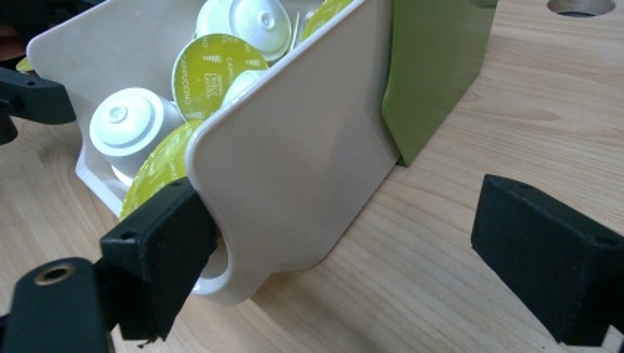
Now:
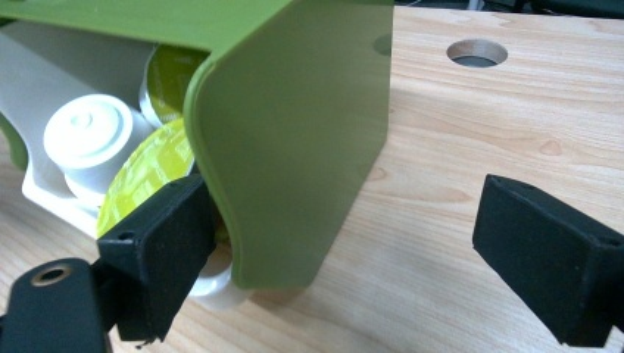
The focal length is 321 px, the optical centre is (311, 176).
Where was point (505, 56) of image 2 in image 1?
[612, 8]
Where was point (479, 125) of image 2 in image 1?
[574, 64]
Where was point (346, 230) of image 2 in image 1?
[441, 133]
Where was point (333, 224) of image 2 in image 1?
[433, 121]
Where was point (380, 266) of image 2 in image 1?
[470, 159]
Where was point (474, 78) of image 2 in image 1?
[575, 26]
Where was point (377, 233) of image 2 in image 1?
[468, 137]
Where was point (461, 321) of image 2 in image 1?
hidden
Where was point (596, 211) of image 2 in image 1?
out of view
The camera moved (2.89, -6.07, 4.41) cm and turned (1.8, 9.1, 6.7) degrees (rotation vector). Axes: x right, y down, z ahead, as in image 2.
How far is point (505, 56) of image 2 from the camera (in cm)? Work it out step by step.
Match in image 1: (612, 8)
Lens distortion: small
With the camera's turn undone = (612, 8) rotated by (-1.8, -9.1, -6.7) degrees = (507, 12)
Disparity in y = 12 − 56 = -44 px
Pixels from centre = 12 − 176 = -164 px
Depth = (focal length × move down − pixels from centre × move ahead) / disparity = (321 × (-6.07) − (-164) × 4.41) / (-44) = (-1948.47 − (-723.24)) / (-44) = -1225.23 / (-44) = 27.8 cm
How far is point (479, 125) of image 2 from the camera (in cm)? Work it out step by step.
Match in image 1: (574, 64)
Lens distortion: small
With the camera's turn undone = (574, 64) rotated by (-1.8, -9.1, -6.7) degrees = (484, 62)
Disparity in y = 62 − 125 = -63 px
Pixels from centre = 62 − 176 = -114 px
Depth = (focal length × move down − pixels from centre × move ahead) / disparity = (321 × (-6.07) − (-114) × 4.41) / (-63) = (-1948.47 − (-502.74)) / (-63) = -1445.73 / (-63) = 22.9 cm
